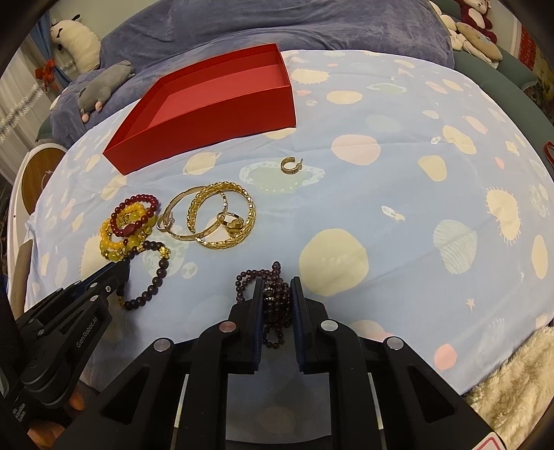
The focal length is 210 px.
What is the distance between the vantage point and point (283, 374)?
4.29 inches

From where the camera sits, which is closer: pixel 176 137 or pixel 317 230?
pixel 317 230

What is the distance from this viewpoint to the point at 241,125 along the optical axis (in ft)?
0.65

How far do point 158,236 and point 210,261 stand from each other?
2.50 inches

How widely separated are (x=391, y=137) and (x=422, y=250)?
12.3 cm

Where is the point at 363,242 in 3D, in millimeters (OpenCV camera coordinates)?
(58, 6, 138)

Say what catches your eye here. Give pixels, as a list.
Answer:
- cream fluffy rug (512,381)
- bunched purple bead strand (274,298)

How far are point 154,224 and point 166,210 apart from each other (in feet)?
0.06

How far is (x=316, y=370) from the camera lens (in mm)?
65

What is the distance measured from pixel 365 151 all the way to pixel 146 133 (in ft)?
0.74

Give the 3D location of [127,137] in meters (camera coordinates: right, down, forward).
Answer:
(-0.220, -0.140, 0.234)

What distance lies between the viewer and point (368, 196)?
15.4cm

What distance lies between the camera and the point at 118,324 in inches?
5.42

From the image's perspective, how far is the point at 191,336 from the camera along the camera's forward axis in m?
0.13

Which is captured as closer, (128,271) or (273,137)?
(128,271)

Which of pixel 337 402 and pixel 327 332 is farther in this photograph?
pixel 327 332

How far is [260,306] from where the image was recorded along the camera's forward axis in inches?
3.70

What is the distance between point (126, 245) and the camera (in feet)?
0.56
